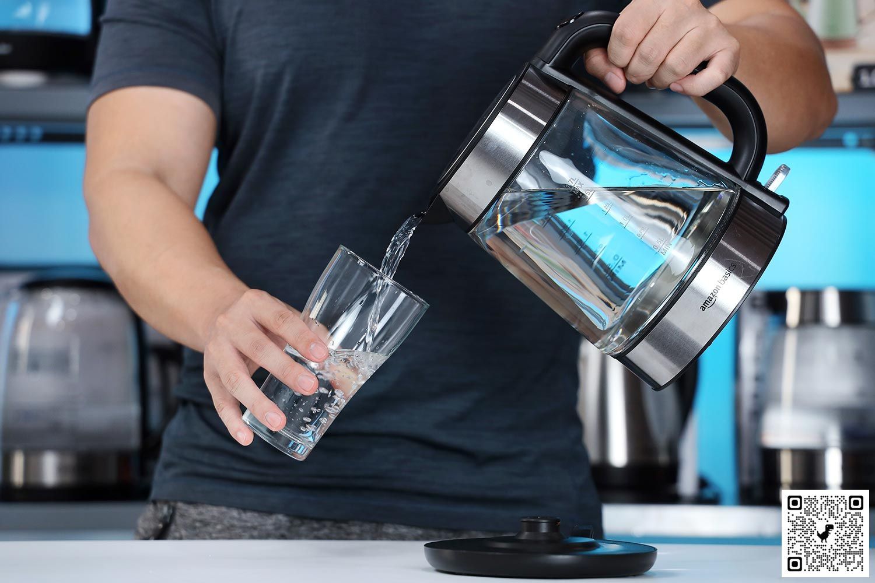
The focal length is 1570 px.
[INFO] sensor-to-drinking glass at (345, 347) distance: 105.9 centimeters.
[INFO] pixel (392, 429) or the glass kettle at (616, 208) farther away: Pixel (392, 429).
[INFO] sensor-to-pixel (373, 333) distance: 105.8 centimeters.
